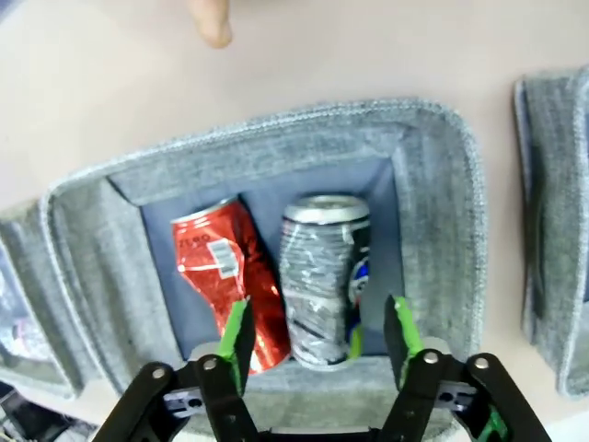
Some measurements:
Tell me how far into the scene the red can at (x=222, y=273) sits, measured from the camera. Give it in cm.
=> About 22.1 cm.
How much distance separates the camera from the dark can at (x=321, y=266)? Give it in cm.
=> Maybe 19.0 cm.
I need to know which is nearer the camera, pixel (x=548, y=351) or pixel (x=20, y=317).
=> Pixel (x=548, y=351).
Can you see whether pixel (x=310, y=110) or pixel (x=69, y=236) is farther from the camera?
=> It would be pixel (x=69, y=236).
